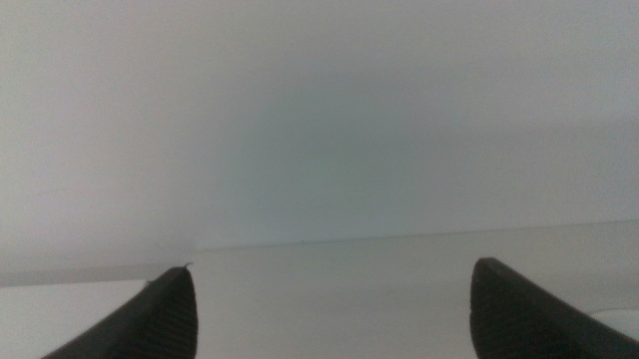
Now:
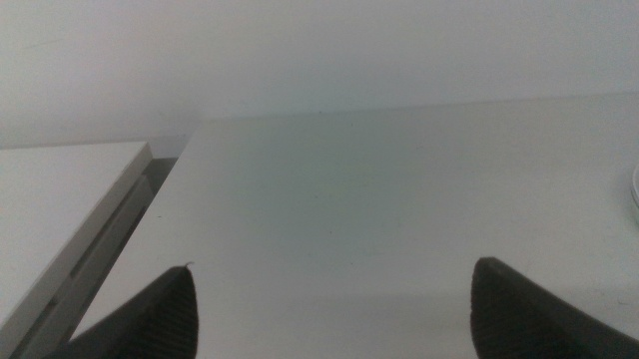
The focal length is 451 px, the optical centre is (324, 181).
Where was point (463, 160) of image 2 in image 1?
[430, 306]
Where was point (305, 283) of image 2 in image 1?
out of view
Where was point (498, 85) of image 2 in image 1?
[459, 217]
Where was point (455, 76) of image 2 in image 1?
[422, 211]
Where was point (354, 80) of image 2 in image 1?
[335, 215]
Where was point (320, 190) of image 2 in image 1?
[308, 344]
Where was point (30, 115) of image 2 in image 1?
[38, 248]
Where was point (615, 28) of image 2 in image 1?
[556, 174]
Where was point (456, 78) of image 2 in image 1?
[423, 212]
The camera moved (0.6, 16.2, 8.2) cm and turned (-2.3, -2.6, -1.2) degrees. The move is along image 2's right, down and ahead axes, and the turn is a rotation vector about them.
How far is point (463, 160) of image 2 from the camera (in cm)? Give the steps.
Same point in image 1: (430, 306)
Lens distortion: small
With the camera's turn undone = (430, 306) rotated by (2.3, 2.6, 1.2) degrees = (448, 290)
Shift in y = 290 − 160 = 130 px
Pixels from centre = 290 − 181 = 109 px
Depth = (focal length × move down − pixels from centre × move ahead) ÷ shift = (451 × 16.2 − 109 × 8.2) ÷ 130 = (7306.2 − 893.8) ÷ 130 = 6412.4 ÷ 130 = 49.3 cm
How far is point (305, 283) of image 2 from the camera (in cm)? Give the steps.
Same point in image 1: out of view, so can't triangulate
Depth ≈ 35.1 cm
